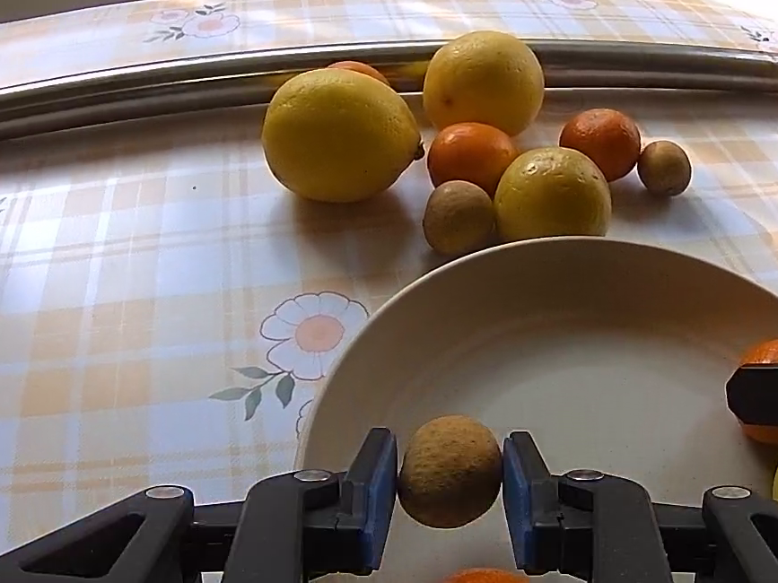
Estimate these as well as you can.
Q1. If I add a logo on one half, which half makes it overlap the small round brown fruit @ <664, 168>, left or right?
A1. right

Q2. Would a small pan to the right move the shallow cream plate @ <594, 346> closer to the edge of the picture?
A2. no

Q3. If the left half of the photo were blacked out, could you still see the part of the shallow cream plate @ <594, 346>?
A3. yes

